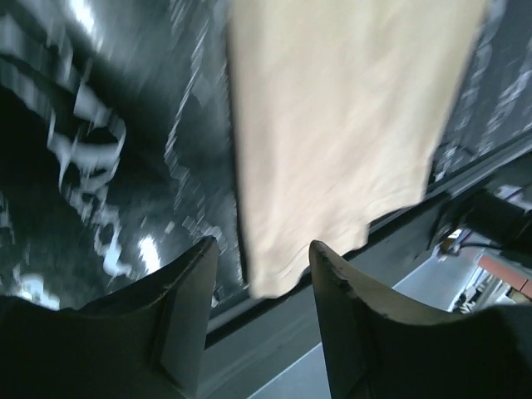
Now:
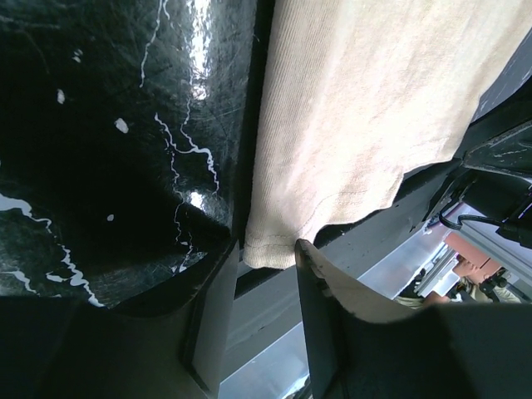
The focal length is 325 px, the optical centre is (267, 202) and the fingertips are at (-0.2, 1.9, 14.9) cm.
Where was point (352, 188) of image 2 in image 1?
[324, 236]
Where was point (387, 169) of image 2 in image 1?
[352, 219]
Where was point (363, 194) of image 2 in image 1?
[336, 240]
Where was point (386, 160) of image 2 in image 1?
[350, 212]
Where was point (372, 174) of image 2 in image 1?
[340, 225]
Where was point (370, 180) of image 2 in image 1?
[339, 229]
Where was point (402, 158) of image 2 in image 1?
[365, 209]
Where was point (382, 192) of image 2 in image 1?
[352, 237]
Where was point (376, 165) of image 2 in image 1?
[341, 217]
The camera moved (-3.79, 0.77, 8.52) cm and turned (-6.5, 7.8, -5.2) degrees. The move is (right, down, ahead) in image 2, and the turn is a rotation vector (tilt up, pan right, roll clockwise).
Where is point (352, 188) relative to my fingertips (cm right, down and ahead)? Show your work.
Match in image 1: (324, 236)
Lens distortion: small
Without the rotation = (324, 236) rotated by (6.5, -7.8, 5.2) degrees = (277, 202)
Shift in x = 277 - 352 = -75 px
Pixels from centre = 277 - 267 = 10 px
Depth = (focal length · move right - pixels from centre · move ahead) / shift = (325 · (-3.79) - 10 · 8.52) / (-75) = (-1231.75 - 85.2) / (-75) = -1316.95 / (-75) = 17.6 cm
Right of the camera = (x - centre x) · depth / focal length = (352 - 267) · 17.6 / 325 = 4.6 cm
Down from the camera = (y - centre y) · depth / focal length = (188 - 202) · 17.6 / 325 = -0.8 cm
From the fingertips = (right, down, depth) - fingertips = (4.6, -0.8, 17.6) - (-0.2, 1.9, 14.9) = (4.8, -2.7, 2.7) cm
Between the fingers? no
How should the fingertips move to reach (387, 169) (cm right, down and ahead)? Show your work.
Match in image 1: (352, 219)
Lens distortion: small
Without the rotation = (352, 219) rotated by (6.5, -7.8, 5.2) degrees = (306, 188)
Shift in x = 306 - 387 = -81 px
Pixels from centre = 306 - 267 = 39 px
Depth = (focal length · move right - pixels from centre · move ahead) / shift = (325 · (-3.79) - 39 · 8.52) / (-81) = (-1231.75 - 332.28) / (-81) = -1564.03 / (-81) = 19.3 cm
Right of the camera = (x - centre x) · depth / focal length = (387 - 267) · 19.3 / 325 = 7.1 cm
Down from the camera = (y - centre y) · depth / focal length = (169 - 202) · 19.3 / 325 = -2.0 cm
From the fingertips = (right, down, depth) - fingertips = (7.1, -2.0, 19.3) - (-0.2, 1.9, 14.9) = (7.3, -3.9, 4.4) cm
Between the fingers? no
